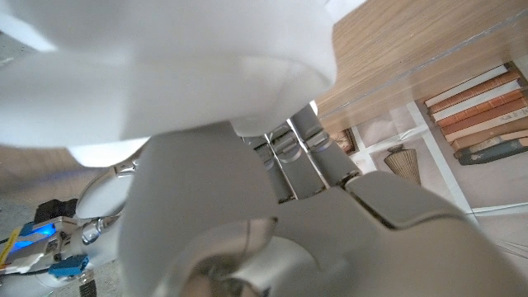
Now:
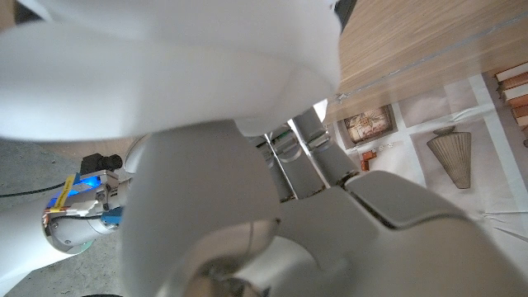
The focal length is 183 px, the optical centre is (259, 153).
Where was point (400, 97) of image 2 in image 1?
[357, 122]
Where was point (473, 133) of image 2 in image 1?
[417, 149]
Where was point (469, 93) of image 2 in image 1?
[408, 117]
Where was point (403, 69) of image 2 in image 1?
[354, 100]
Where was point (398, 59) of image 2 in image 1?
[348, 92]
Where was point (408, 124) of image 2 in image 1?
[367, 144]
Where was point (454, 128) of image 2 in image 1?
[403, 146]
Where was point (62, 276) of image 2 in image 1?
out of view
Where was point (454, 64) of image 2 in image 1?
[392, 95]
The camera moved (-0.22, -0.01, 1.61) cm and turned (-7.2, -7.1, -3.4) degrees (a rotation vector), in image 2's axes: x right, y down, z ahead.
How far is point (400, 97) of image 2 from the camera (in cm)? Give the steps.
Match in image 1: (357, 122)
Lens distortion: small
Without the rotation = (357, 122) rotated by (7.2, 7.1, 3.4) degrees = (395, 101)
Shift in x = 395 - 400 = -5 px, too small to triangulate
Depth by eye: about 47.7 cm
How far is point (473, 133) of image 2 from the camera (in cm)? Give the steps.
Match in image 1: (417, 149)
Lens distortion: small
Without the rotation = (417, 149) rotated by (7.2, 7.1, 3.4) degrees = (464, 135)
Shift in x = 464 - 473 = -9 px, too small to triangulate
Depth by eye: about 40.7 cm
